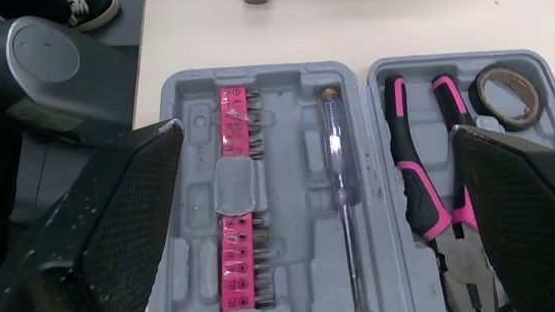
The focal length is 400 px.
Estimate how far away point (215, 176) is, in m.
0.222
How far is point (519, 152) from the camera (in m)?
0.073
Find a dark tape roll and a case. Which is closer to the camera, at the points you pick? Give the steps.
Dark tape roll: pixel (511, 79), depth ≈ 25.9 cm
Case: pixel (290, 188), depth ≈ 22.7 cm
Comparison: 22.7 < 25.9
Closer to the camera: case
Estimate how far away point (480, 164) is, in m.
0.087
